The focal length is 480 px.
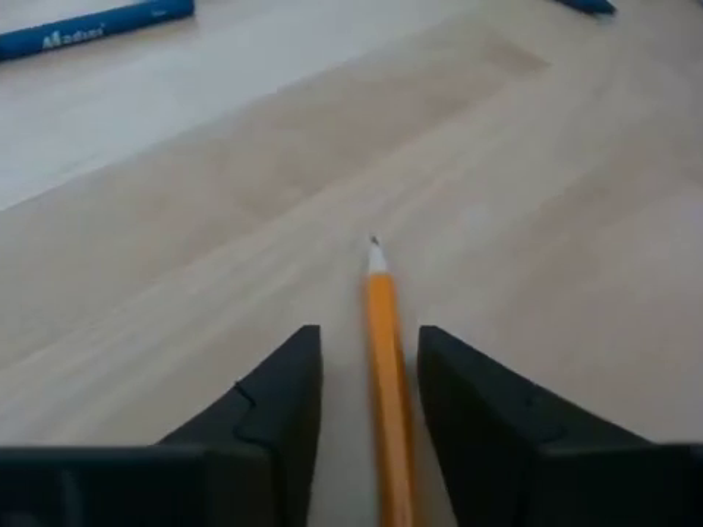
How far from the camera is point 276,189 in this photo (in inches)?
4.60

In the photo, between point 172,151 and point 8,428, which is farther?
point 172,151

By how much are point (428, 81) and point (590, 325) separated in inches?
3.55

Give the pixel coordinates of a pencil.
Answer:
[385,372]

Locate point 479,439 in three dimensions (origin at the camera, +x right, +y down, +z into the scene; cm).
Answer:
(2.0, 2.7, 7.4)

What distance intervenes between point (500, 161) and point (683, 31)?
0.109 meters

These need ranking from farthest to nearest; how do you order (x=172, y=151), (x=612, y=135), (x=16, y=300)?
(x=612, y=135) > (x=172, y=151) > (x=16, y=300)

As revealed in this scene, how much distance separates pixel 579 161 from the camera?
13.4 cm

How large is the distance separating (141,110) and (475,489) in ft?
0.407

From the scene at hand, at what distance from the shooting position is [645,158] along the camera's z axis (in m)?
0.137

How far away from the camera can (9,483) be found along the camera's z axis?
0.111 ft

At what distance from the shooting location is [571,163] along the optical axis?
13.3cm

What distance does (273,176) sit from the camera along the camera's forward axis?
0.119 meters

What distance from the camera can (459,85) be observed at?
150mm

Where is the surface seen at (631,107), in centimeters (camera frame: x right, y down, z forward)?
(8.7, -4.8, 15.1)

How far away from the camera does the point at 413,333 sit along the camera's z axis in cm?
10.0

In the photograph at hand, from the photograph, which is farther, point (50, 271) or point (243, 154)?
point (243, 154)
